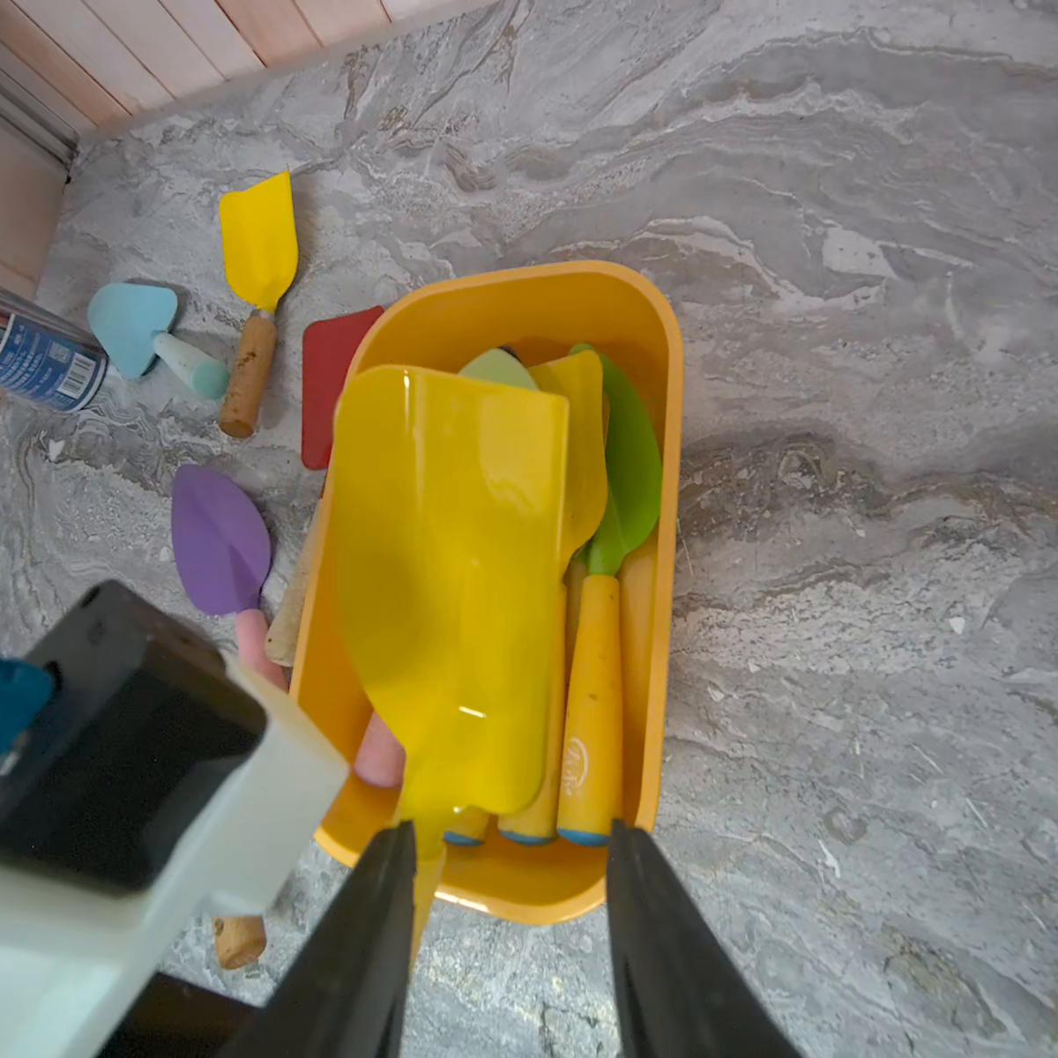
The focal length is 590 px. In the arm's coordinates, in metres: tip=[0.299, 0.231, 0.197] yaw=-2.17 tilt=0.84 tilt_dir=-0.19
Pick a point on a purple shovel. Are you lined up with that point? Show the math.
Purple shovel: pixel (220, 540)
Going straight down, the gripper lands at: (661, 784)
Offset right in the picture ≈ -0.289 m
Offset up in the picture ≈ 0.121 m
Picture right, in the arm's axes = (cos(yaw), sin(yaw)) = (cos(-2.17), sin(-2.17)) = (-0.564, -0.826)
Picture up, in the arm's axes = (-sin(yaw), cos(yaw)) = (0.826, -0.564)
Move = offset right × picture right + offset up × picture up = -0.289 × (-0.564, -0.826) + 0.121 × (0.826, -0.564) = (0.263, 0.170) m
New position = tip + move = (0.299, 0.231) + (0.263, 0.170) = (0.562, 0.401) m
Length of the move = √(0.263² + 0.170²) = 0.313 m
Lined up (within 0.02 m)? 0.313 ≥ 0.02, so no
